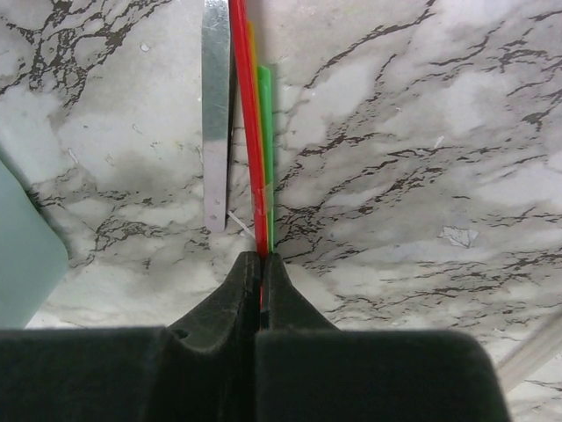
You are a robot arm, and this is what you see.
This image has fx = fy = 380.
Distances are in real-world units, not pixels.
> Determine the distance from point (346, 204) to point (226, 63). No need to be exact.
6 centimetres
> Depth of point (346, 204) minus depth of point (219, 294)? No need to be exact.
3 centimetres
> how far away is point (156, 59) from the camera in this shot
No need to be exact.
12 centimetres
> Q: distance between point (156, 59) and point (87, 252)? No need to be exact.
11 centimetres
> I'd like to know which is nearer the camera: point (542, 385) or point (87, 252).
point (542, 385)
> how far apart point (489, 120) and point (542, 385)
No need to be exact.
12 centimetres
